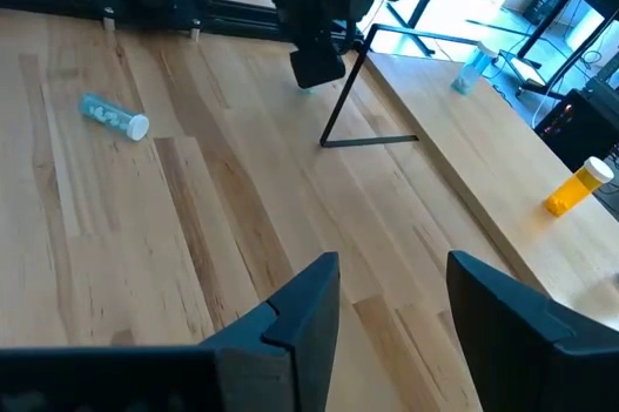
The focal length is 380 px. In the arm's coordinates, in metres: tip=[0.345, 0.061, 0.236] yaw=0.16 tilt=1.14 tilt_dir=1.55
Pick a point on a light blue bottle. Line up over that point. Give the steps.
Light blue bottle: at (129, 123)
Where the gripper would land: below the image
Gap right in the image ≈ -0.184 m
Gap up in the image ≈ 0.264 m
Image right, in the arm's axes = (cos(yaw), sin(yaw)) = (cos(0.16), sin(0.16)) = (0.987, 0.159)
Image up, in the arm's axes = (-sin(yaw), cos(yaw)) = (-0.159, 0.987)
Move = gap right × image right + gap up × image up = -0.184 × (0.987, 0.159) + 0.264 × (-0.159, 0.987) = (-0.224, 0.231) m
Goal = tip + move = (0.345, 0.061) + (-0.224, 0.231) = (0.121, 0.292) m
Distance to move = √((-0.224)² + 0.231²) = 0.322 m
Lined up to begin with (within 0.02 m)? 0.322 ≥ 0.02, so no
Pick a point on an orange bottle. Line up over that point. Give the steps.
Orange bottle: at (594, 175)
Where the gripper would land: below the image
Gap right in the image ≈ 0.233 m
Gap up in the image ≈ 0.189 m
Image right, in the arm's axes = (cos(yaw), sin(yaw)) = (cos(0.16), sin(0.16)) = (0.987, 0.159)
Image up, in the arm's axes = (-sin(yaw), cos(yaw)) = (-0.159, 0.987)
Move = gap right × image right + gap up × image up = 0.233 × (0.987, 0.159) + 0.189 × (-0.159, 0.987) = (0.200, 0.224) m
Goal = tip + move = (0.345, 0.061) + (0.200, 0.224) = (0.545, 0.285) m
Distance to move = √(0.200² + 0.224²) = 0.300 m
Lined up to begin with (within 0.02 m)? 0.300 ≥ 0.02, so no
